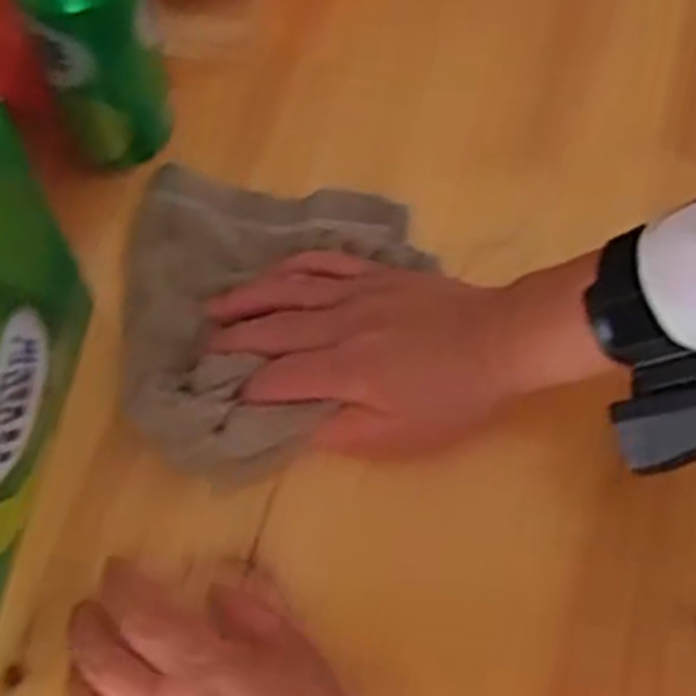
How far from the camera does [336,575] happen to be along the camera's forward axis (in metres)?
0.502

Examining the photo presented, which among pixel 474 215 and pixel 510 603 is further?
pixel 474 215

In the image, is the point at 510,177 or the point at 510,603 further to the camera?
the point at 510,177

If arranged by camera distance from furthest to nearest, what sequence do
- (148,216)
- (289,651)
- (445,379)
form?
(148,216) → (445,379) → (289,651)

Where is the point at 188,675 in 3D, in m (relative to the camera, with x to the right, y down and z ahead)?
(-0.065, 0.131, 0.407)

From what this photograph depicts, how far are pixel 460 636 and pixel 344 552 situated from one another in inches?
2.66

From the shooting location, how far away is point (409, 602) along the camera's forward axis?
0.504 metres

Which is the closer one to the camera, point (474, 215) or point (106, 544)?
point (106, 544)

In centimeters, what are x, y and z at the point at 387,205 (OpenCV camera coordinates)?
(2.1, -7.8, 55.1)

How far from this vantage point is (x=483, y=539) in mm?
511

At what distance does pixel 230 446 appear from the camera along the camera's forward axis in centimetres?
47.9

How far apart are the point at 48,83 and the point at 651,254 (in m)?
0.290

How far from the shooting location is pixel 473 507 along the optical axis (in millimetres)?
513

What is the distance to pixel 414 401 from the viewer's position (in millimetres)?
490

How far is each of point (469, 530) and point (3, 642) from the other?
0.767 feet

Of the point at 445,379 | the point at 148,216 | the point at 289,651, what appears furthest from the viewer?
the point at 148,216

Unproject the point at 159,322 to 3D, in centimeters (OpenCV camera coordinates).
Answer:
(-9.9, -1.3, 51.5)

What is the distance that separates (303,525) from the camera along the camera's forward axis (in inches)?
19.84

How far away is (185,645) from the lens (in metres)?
0.415

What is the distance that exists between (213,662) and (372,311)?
0.181m

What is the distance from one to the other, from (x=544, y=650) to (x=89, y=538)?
0.227m

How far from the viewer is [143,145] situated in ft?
1.795

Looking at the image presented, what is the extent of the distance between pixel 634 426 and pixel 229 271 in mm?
214
